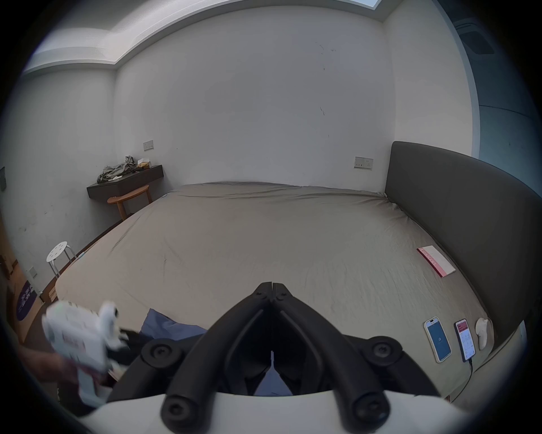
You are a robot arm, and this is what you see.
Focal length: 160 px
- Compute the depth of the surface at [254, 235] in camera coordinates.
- about 27.7 inches
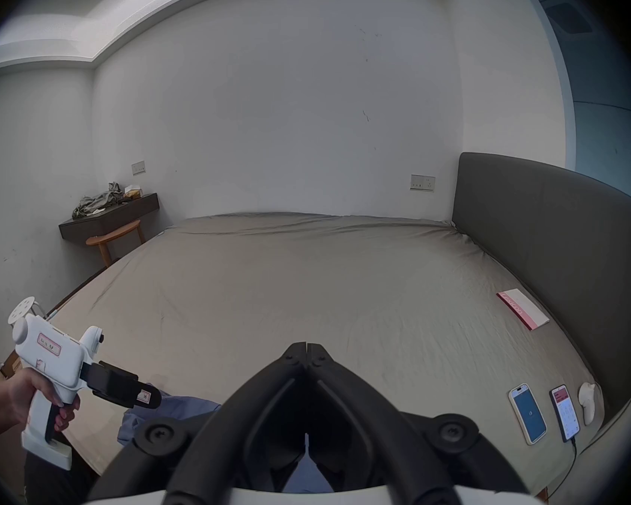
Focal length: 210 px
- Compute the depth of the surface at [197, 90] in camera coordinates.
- about 41.4 inches
